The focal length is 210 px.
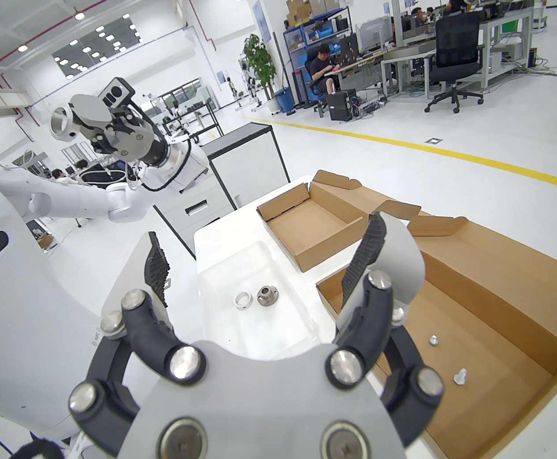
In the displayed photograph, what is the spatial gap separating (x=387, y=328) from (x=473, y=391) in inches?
15.59

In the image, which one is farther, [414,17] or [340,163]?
[414,17]

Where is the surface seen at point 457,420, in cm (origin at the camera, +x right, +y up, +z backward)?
(24.9, -26.6, -28.0)

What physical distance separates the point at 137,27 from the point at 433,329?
7660mm

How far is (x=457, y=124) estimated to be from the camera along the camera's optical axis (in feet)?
7.53

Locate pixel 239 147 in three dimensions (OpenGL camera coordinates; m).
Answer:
(-0.208, 0.414, -1.058)

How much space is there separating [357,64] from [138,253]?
4.53m

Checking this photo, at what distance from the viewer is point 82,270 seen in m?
2.66

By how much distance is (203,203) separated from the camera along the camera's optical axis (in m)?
1.12

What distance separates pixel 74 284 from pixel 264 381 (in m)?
3.53

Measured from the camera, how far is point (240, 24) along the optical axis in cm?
497.3

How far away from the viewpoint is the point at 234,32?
5.04 metres

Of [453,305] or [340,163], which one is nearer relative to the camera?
[453,305]

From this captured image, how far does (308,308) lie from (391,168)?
2.08 meters

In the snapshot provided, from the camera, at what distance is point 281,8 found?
13.360 ft

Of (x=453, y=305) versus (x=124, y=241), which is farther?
(x=124, y=241)

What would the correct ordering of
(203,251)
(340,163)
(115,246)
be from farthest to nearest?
1. (115,246)
2. (340,163)
3. (203,251)

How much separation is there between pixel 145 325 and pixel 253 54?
592.8cm

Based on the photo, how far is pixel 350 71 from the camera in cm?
359.1

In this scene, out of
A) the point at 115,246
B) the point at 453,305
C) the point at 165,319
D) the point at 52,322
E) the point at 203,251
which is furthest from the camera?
the point at 115,246

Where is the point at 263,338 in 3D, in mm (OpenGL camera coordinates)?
(-37, -240, -469)

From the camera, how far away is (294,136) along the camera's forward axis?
12.721 feet

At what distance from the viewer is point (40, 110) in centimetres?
456.1
